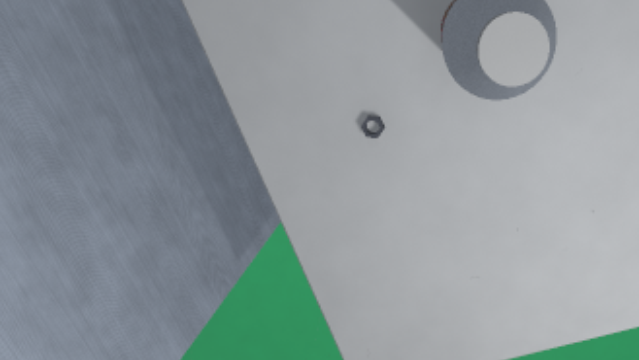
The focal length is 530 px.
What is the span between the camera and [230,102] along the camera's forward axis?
453 millimetres

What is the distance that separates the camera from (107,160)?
803 mm

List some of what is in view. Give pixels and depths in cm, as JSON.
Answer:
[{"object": "bottle", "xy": [502, 39], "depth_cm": 21.7}, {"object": "nut", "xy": [368, 131], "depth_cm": 43.0}]

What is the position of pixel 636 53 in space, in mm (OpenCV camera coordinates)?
(240, -97, 372)

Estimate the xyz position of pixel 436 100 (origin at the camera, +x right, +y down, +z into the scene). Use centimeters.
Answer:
(9.4, -6.2, 41.6)

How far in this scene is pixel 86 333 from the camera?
0.663 m

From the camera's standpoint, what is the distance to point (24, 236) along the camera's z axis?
63.8 cm

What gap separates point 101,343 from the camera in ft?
2.222

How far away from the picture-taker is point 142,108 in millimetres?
922

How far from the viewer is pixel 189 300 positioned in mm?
858

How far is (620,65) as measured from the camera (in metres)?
0.377
